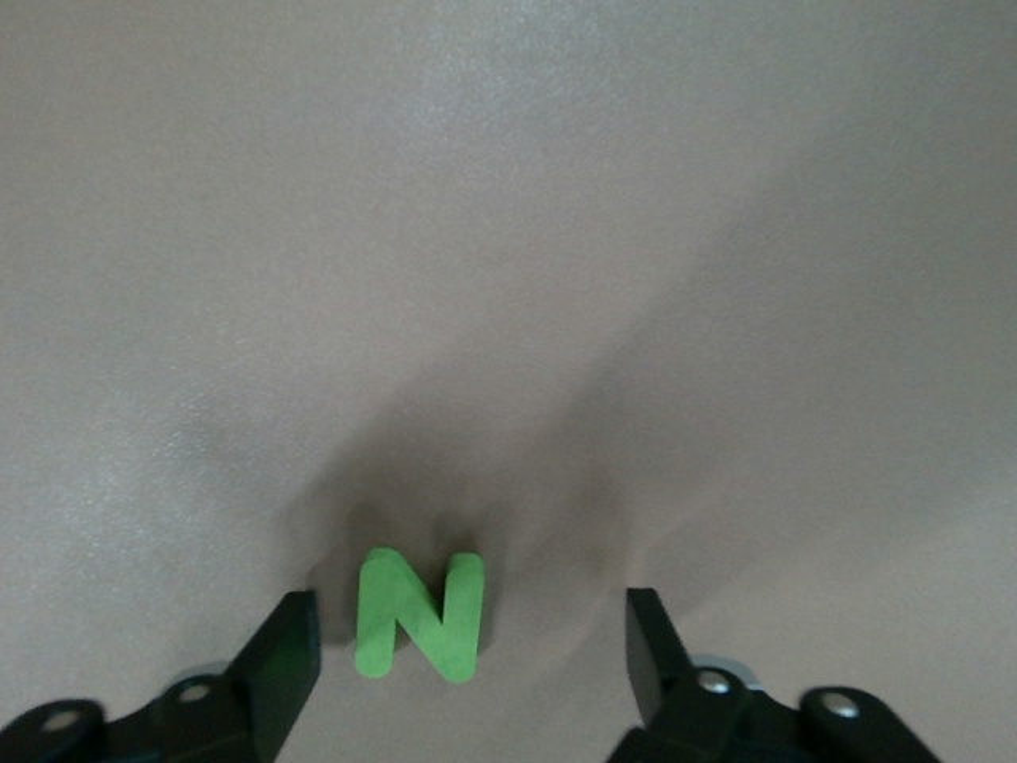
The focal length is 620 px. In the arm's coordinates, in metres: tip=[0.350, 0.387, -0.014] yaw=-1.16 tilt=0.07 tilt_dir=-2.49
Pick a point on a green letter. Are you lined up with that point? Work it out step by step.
Green letter: pixel (393, 595)
Where the gripper would land: (471, 607)
Error right in the image ≈ -0.017 m
Error up in the image ≈ 0.015 m
Image right, in the arm's axes = (cos(yaw), sin(yaw)) = (cos(-1.16), sin(-1.16)) = (0.399, -0.917)
Image up, in the arm's axes = (-sin(yaw), cos(yaw)) = (0.917, 0.399)
Move = error right × image right + error up × image up = -0.017 × (0.399, -0.917) + 0.015 × (0.917, 0.399) = (0.007, 0.022) m
Target = tip + move = (0.350, 0.387) + (0.007, 0.022) = (0.357, 0.409) m
Length of the move = √(0.007² + 0.022²) = 0.023 m
Lined up (within 0.02 m)? 0.023 ≥ 0.02, so no
